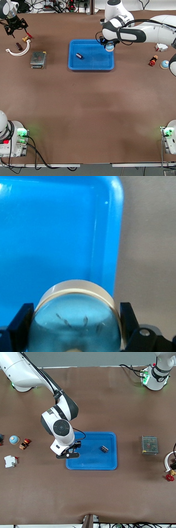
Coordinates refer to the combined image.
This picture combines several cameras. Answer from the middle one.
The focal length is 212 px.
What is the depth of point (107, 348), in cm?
12.4
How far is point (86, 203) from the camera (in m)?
0.235
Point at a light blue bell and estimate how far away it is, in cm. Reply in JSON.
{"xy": [72, 331], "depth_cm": 11.8}
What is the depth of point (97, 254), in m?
0.234
